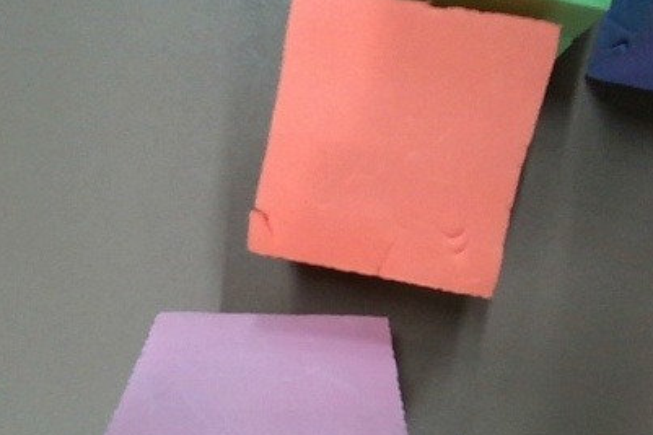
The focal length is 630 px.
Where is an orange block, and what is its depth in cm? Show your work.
Pixel: (404, 118)
Edge pixels: (374, 275), (428, 5)
Apparent span = √((428 − 374)² + (275 − 5)²) = 275 px
Actual span ≈ 6.1 cm
Depth = focal length × actual span ÷ apparent span = 630 × 6.1 ÷ 275 = 14.0 cm
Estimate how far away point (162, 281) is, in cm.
21.3
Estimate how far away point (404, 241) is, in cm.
14.6
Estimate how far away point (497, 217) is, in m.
0.143
